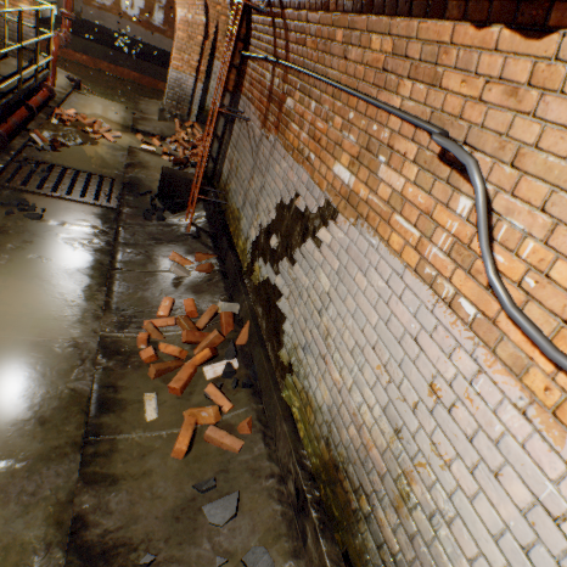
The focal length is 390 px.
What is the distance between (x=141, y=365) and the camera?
3.86 metres

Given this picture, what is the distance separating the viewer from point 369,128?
101 inches

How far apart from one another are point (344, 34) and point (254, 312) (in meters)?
2.64

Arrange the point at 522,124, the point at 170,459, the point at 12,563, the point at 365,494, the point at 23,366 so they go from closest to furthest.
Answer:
the point at 522,124
the point at 365,494
the point at 12,563
the point at 170,459
the point at 23,366

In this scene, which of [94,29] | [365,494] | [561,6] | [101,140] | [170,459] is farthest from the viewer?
[94,29]

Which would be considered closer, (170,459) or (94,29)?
(170,459)

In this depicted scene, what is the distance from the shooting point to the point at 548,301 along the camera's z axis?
1.33 metres

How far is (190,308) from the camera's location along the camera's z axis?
4.49 metres

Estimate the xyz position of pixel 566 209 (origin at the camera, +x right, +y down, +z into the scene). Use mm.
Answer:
(987, -256, 1286)

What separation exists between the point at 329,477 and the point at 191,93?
1171cm

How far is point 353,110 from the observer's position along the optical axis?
2768 mm

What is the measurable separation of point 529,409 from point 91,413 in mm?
3195

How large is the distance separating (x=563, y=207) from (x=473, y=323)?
0.57 metres

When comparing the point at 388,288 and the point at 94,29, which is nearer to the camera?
the point at 388,288

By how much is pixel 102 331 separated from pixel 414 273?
3323 mm

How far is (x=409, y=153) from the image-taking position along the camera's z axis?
2.14 m

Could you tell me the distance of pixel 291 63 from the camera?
3.93 metres

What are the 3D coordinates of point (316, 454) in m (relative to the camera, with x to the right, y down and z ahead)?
(0.25, 1.22, 2.74)

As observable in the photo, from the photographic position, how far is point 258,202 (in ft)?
15.5

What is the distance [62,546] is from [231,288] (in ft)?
9.63

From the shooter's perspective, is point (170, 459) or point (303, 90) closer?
point (170, 459)

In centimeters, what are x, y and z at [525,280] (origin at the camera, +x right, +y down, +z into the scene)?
(93, -1, 143)

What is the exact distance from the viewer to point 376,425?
217cm
